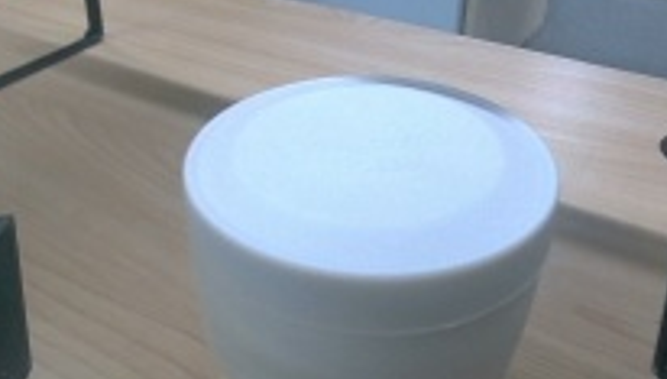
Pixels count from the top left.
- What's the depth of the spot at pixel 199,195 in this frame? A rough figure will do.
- Around 14 cm
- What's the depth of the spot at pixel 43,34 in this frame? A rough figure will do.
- Around 62 cm
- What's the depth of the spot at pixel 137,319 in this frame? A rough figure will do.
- Around 34 cm
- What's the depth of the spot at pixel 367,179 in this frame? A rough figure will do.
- Around 14 cm
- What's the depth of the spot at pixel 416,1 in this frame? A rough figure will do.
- Around 194 cm
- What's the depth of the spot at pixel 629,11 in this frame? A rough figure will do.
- Around 226 cm
